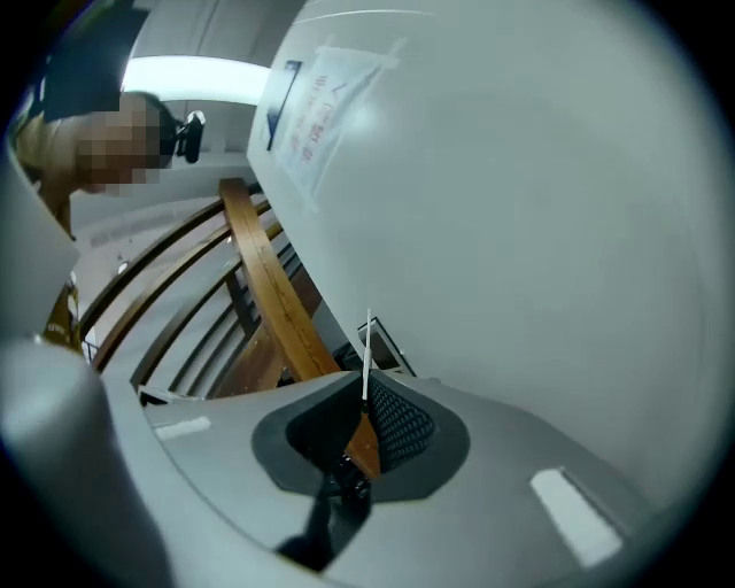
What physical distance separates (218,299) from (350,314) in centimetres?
226.6

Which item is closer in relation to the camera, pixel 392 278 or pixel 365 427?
pixel 392 278

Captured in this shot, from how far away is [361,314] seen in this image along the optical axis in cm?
34.8

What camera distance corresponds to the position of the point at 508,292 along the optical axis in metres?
0.167

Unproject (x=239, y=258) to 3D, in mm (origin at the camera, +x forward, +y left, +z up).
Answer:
(698, 604, 148)

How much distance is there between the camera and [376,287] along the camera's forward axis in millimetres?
301

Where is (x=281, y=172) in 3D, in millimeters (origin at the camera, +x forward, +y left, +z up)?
(397, 239, 326)

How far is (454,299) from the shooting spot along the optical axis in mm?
214

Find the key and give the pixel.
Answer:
(366, 350)

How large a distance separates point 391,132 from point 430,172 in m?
0.088

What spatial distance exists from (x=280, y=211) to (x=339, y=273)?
11.75 inches

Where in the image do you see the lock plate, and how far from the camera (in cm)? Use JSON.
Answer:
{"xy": [387, 342], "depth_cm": 31.4}

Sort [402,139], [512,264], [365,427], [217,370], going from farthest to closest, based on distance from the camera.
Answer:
[217,370] → [365,427] → [402,139] → [512,264]

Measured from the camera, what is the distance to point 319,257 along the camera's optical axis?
1.271 ft

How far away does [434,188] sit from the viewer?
7.36 inches

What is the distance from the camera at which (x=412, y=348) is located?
0.286m

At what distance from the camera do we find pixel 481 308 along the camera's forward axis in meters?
0.193

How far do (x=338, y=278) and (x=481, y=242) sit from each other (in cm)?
27.3

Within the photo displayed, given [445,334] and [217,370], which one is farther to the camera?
[217,370]
